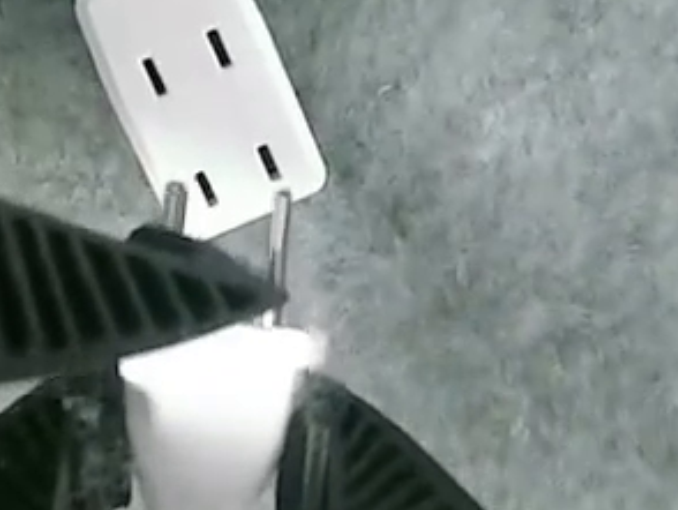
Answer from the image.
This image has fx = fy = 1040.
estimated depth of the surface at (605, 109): 20 cm
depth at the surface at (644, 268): 22 cm
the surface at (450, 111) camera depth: 20 cm
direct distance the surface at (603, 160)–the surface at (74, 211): 10 cm
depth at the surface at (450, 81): 20 cm
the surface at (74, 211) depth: 20 cm
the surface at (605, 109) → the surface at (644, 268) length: 4 cm
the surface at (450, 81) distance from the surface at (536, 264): 4 cm
